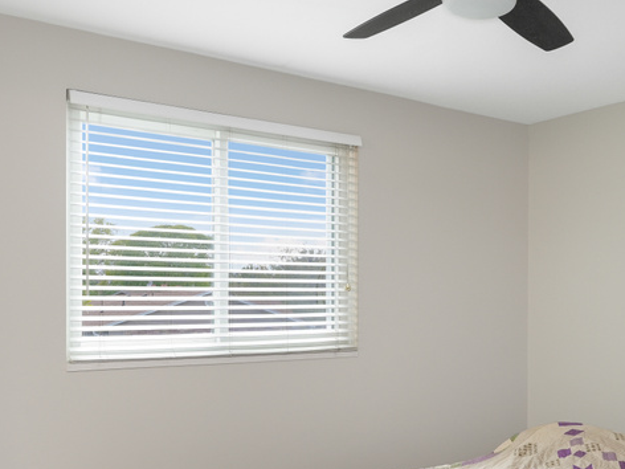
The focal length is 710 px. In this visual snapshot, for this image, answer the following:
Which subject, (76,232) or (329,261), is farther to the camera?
(329,261)

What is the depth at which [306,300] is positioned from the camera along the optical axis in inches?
160

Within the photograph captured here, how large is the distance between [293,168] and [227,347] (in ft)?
3.48

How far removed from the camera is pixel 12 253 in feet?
10.9

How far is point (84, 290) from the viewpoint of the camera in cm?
350

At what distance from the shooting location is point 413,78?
405 centimetres

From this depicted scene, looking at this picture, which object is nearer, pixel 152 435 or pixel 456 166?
pixel 152 435

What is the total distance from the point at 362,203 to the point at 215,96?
3.31 ft

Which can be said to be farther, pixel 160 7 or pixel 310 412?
pixel 310 412

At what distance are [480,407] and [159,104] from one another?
2.70 m

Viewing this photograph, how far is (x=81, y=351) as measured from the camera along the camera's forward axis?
3453 millimetres

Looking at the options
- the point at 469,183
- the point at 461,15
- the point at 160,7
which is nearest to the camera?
the point at 461,15

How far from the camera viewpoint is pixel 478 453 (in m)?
4.52

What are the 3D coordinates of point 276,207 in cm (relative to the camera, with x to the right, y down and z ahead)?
(-18, -14, 403)

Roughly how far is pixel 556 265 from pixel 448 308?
0.84 metres

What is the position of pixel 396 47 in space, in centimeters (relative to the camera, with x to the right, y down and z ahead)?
(42, -90, 355)

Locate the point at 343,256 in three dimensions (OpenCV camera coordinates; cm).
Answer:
(19, 13, 420)

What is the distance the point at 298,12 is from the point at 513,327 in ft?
8.70

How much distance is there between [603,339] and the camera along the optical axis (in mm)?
4293

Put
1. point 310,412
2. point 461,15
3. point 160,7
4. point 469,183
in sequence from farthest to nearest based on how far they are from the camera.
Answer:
point 469,183, point 310,412, point 160,7, point 461,15

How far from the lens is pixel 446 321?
14.7ft

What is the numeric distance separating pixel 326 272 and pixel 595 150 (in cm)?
192

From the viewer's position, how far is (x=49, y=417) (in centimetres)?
331
